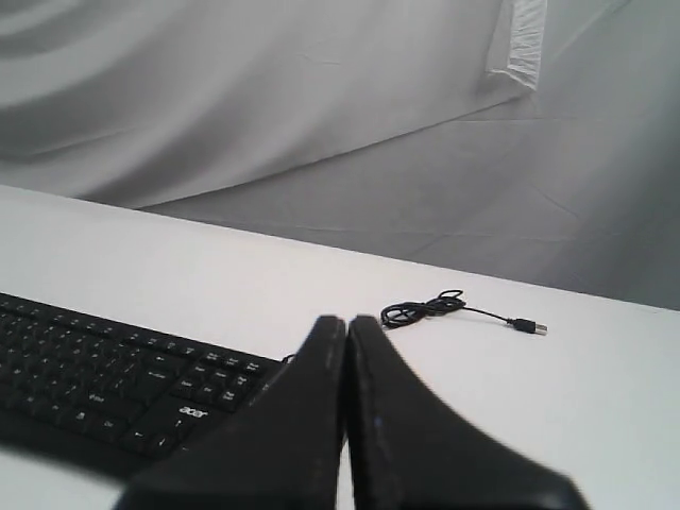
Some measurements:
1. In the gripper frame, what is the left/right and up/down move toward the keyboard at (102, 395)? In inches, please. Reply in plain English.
To line the gripper up with the keyboard at (102, 395) in its own frame, it should move 7 in to the left and 7 in down.
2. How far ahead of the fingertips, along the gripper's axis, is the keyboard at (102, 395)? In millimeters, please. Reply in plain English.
Along the gripper's pointing direction, the keyboard at (102, 395) lies ahead of the fingertips by 232 mm.
